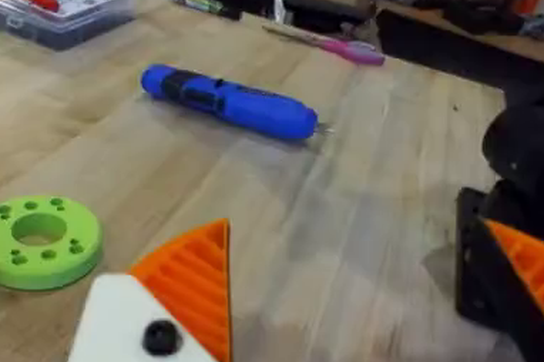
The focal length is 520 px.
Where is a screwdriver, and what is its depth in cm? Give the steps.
Position in the image: (227, 99)
Edge pixels: (141, 81), (318, 127)
Size in the image = √((318 − 141)² + (127 − 81)²) = 183 px
True size ≈ 21.0 cm
Distance = focal length × true size / size in the image = 520 × 21.0 / 183 = 59.7 cm
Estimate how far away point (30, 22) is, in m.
0.668
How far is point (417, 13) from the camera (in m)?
1.824
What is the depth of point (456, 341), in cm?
39.5
